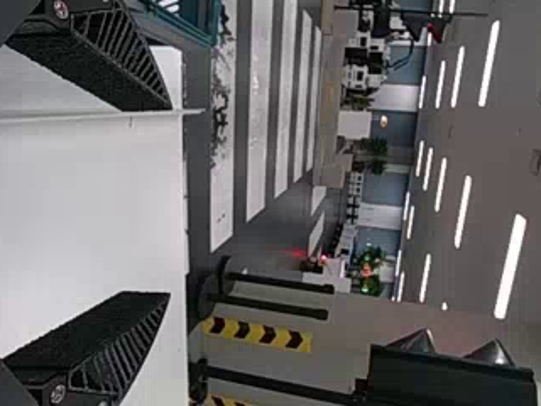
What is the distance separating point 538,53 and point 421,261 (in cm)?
646.3

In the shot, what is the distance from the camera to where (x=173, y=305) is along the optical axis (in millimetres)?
698

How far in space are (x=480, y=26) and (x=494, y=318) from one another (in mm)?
5581

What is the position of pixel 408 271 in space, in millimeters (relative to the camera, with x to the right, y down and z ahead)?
(4376, 2176, 11312)

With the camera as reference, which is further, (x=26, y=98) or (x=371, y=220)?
(x=371, y=220)

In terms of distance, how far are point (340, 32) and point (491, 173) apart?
11.102 ft

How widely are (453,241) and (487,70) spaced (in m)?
2.917

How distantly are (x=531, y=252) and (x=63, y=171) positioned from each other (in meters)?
4.055

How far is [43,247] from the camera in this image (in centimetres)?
41.6

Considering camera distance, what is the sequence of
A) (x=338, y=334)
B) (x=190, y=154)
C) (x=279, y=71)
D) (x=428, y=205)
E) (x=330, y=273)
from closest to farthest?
(x=190, y=154), (x=338, y=334), (x=279, y=71), (x=330, y=273), (x=428, y=205)

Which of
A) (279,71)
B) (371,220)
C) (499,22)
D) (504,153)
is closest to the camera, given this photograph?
(279,71)

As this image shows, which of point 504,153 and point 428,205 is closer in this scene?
point 504,153

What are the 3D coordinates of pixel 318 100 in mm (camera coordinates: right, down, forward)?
(837, -1758, 6242)

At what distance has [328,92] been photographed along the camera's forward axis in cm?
683.7

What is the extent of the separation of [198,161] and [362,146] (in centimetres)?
1278.0

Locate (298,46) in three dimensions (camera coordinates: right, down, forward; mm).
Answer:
(350, -1929, 4483)

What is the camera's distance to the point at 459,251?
595.6 cm

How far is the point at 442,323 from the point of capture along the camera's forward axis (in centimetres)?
272.3

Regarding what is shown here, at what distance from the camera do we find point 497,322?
274.5 cm

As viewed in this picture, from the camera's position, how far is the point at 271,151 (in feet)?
12.770

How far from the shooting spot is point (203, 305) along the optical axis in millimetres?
2606

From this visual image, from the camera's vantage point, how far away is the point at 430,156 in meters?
10.101

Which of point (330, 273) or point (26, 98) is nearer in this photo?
point (26, 98)
